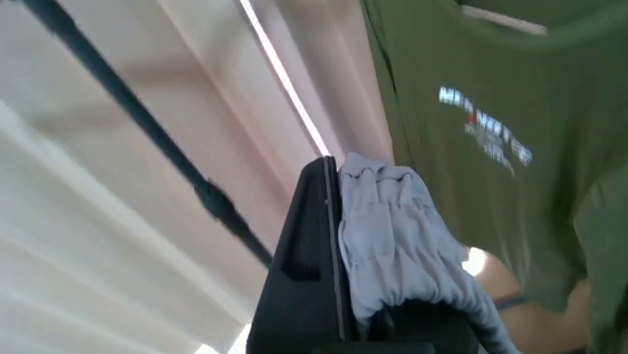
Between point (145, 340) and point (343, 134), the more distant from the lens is point (145, 340).
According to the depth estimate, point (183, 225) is 75 centimetres from the camera.
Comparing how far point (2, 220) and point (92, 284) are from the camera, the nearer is point (2, 220).
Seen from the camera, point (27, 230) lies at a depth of 68 centimetres.
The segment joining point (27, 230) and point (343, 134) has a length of 63 centimetres.
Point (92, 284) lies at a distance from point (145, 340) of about 32 centimetres.
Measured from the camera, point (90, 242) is 73 centimetres away.
